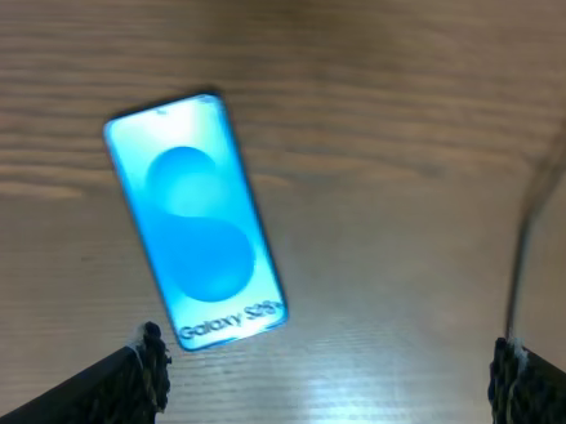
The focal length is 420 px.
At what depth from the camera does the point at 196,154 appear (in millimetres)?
271

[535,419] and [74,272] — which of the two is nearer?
[535,419]

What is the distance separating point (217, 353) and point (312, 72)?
0.199 meters

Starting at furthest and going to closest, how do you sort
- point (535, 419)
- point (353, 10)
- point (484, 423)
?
point (484, 423), point (353, 10), point (535, 419)

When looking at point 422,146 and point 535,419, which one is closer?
point 535,419

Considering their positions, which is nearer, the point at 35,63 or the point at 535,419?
the point at 535,419

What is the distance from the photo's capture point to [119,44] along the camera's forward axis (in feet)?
0.905

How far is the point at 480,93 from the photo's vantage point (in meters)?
0.279

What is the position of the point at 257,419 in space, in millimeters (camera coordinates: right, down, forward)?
(-17, 145, 294)

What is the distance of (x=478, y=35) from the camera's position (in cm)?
27.6

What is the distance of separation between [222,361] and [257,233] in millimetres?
93

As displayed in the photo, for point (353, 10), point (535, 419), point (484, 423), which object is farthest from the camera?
point (484, 423)

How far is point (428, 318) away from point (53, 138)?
276 mm

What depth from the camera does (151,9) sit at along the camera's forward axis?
0.274m

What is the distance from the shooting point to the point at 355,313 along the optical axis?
28.9 cm

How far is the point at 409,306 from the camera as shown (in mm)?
289

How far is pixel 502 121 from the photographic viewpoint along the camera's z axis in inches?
11.02

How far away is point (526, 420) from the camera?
0.261 ft

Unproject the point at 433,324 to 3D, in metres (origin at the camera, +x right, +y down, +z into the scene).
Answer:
(0.109, 0.081, 0.290)

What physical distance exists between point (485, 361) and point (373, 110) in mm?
201

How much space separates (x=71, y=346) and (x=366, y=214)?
0.700 feet

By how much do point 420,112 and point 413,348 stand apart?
16.7 cm

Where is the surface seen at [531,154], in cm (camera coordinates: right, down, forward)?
(17.8, -4.2, 28.1)
